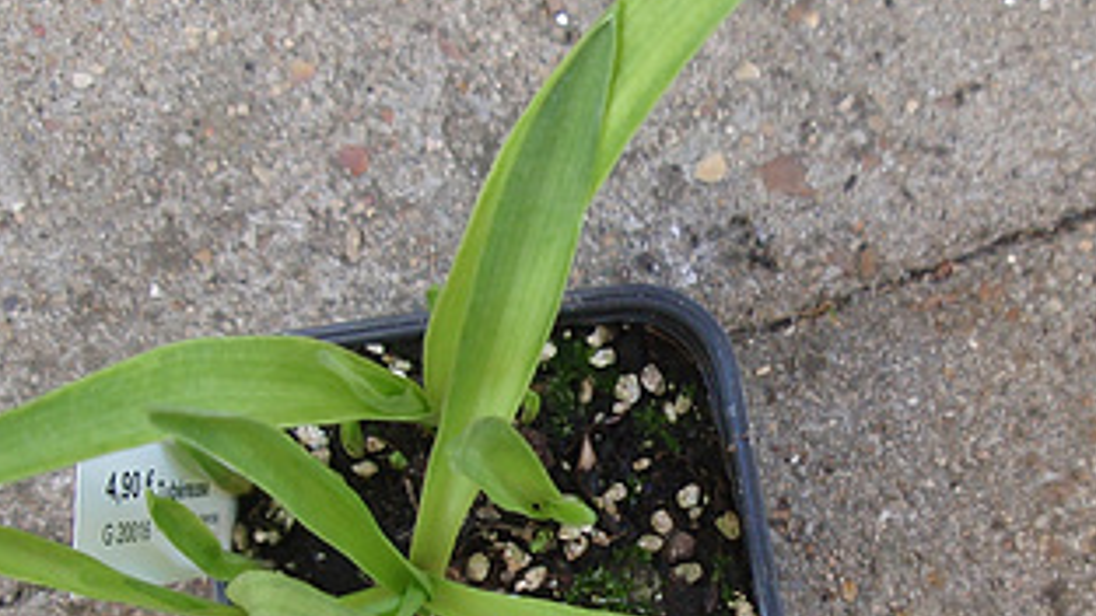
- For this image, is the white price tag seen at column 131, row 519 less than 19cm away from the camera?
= No
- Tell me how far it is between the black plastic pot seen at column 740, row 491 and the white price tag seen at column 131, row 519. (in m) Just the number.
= 0.110
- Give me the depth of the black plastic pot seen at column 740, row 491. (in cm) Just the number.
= 32.2
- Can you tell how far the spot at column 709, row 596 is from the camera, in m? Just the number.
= 0.330
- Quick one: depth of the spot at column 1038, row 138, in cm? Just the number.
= 38.9
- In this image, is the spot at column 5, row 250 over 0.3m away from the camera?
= Yes
